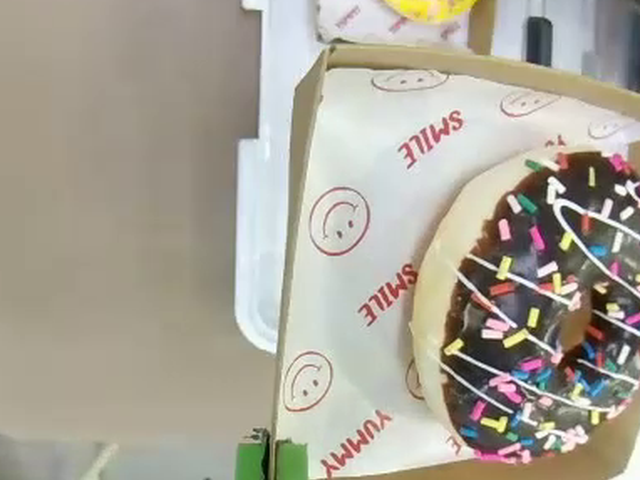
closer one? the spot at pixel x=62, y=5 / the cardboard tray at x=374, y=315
the cardboard tray at x=374, y=315
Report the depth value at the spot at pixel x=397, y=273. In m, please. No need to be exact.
0.16m
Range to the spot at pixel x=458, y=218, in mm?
154mm
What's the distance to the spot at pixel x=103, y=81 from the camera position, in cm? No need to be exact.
44cm
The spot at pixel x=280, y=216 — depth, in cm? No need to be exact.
50cm
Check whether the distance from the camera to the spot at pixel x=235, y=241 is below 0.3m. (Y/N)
N
